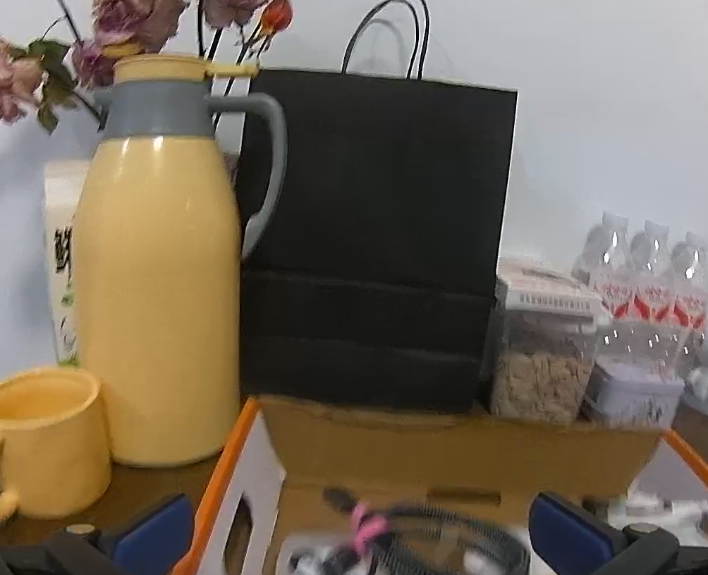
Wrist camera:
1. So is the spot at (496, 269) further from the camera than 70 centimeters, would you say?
No.
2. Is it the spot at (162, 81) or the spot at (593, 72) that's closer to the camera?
The spot at (162, 81).
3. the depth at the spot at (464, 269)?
Estimated at 49.3 centimeters.
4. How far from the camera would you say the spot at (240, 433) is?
Looks like 30.9 centimeters.
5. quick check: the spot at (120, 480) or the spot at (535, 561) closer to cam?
That's the spot at (535, 561).
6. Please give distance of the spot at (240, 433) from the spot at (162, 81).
Roughly 25.4 centimeters in a straight line.
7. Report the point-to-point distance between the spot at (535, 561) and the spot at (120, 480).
They're about 30.2 centimeters apart.
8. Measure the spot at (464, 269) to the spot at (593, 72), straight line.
My estimate is 31.6 centimeters.
